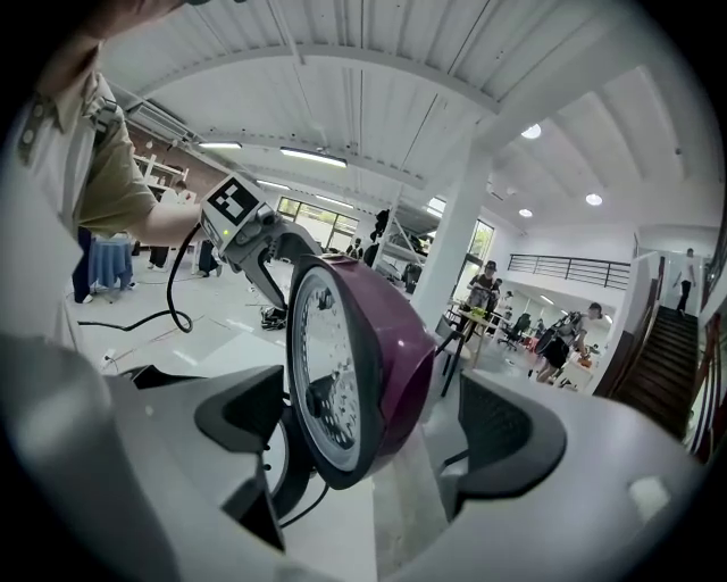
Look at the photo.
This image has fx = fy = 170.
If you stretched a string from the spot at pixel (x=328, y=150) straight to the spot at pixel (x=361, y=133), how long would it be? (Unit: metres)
It's about 0.55 m.

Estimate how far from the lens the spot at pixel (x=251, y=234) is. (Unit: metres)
Looks like 0.20 m.

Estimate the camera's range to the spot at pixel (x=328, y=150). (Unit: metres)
Roughly 2.10 m from the viewpoint.

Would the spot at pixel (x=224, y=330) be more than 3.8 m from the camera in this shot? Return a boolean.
False

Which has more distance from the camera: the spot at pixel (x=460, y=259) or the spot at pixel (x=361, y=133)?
I'd go with the spot at pixel (x=361, y=133).

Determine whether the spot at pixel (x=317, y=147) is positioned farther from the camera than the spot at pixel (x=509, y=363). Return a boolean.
False

